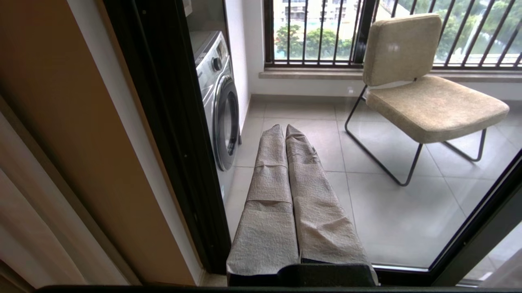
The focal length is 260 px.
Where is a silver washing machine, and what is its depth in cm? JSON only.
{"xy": [209, 44], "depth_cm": 116.0}
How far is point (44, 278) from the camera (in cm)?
72.5
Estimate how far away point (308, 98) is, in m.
2.191
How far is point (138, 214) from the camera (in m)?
0.764
